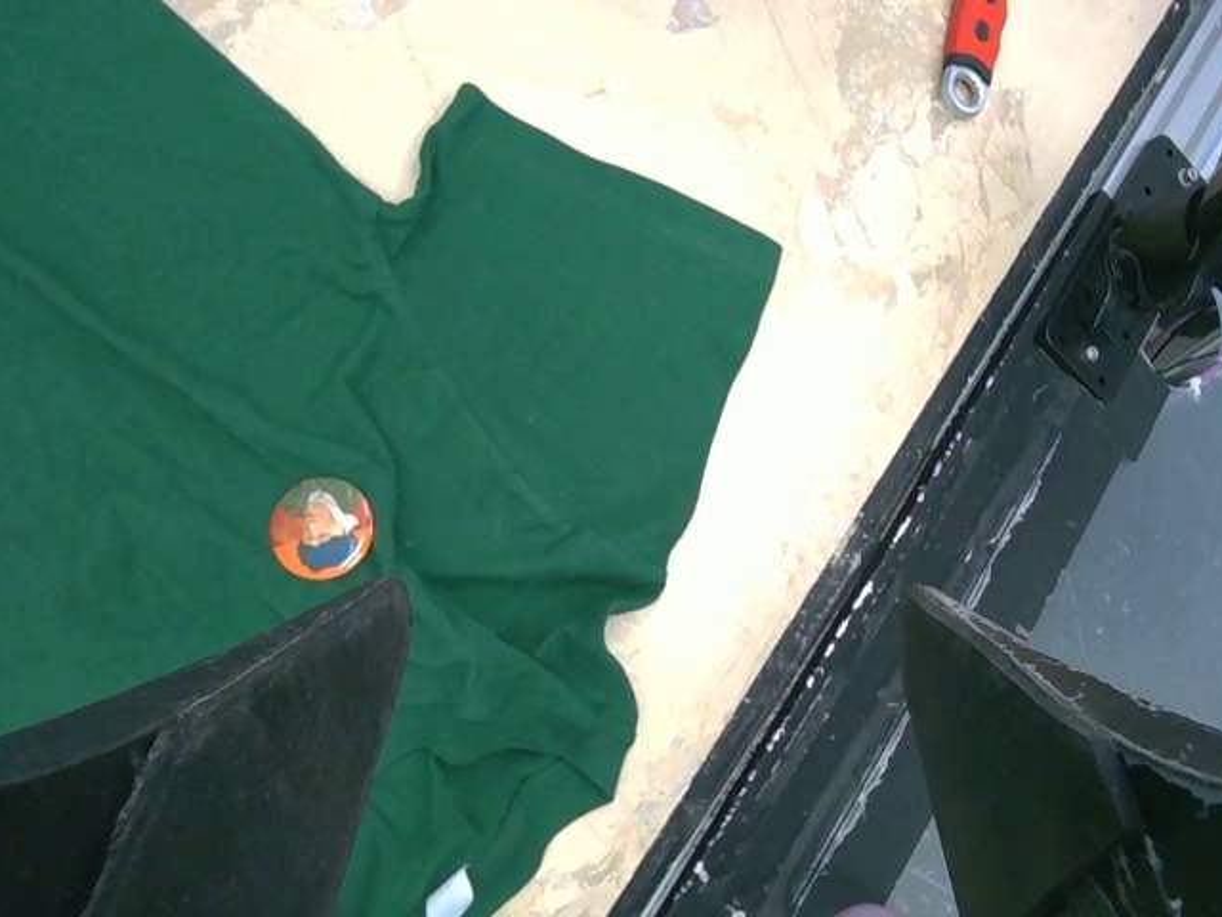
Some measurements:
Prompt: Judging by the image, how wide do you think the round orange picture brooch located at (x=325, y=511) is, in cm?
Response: about 4.3 cm

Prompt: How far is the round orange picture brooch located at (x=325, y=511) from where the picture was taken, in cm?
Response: about 35.0 cm

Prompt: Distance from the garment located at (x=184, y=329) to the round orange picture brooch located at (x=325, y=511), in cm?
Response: about 9.5 cm

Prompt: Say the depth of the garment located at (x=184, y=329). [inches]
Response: about 13.5 in

